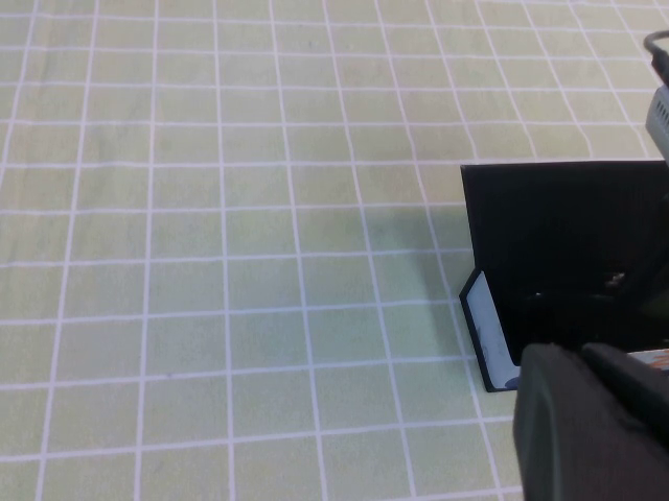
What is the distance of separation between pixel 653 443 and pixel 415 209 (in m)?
0.375

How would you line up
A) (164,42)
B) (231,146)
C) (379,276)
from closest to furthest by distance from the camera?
(379,276) < (231,146) < (164,42)

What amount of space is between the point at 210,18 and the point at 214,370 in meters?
0.321

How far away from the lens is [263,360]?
372mm

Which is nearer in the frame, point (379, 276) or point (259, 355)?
point (259, 355)

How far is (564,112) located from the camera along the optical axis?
52.0cm

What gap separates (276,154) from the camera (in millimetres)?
462

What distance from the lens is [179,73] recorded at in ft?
1.633

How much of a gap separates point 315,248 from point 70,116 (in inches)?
8.14

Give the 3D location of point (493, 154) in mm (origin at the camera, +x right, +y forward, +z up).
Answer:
(125, 485, 80)

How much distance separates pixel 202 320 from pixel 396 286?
0.412 feet

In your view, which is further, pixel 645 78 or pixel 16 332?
pixel 645 78

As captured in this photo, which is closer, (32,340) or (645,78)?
(32,340)

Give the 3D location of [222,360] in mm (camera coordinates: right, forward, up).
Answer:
(-63, 369, -59)

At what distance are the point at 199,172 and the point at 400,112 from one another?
168 millimetres

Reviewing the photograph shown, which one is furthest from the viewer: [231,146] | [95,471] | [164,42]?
[164,42]

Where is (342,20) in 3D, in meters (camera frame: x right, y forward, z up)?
(0.011, 0.556, 0.210)

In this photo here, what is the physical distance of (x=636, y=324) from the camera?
37.2 centimetres

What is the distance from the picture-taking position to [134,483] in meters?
0.327

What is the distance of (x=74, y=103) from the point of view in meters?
0.469

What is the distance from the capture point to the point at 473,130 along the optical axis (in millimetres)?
497

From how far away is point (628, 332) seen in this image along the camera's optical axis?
37.5 cm

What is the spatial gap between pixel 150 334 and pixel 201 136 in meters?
0.163
